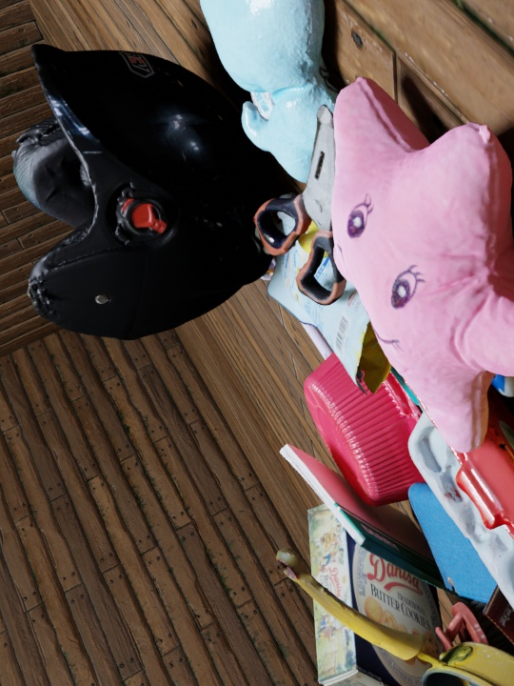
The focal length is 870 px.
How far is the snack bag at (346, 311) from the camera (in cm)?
73.3
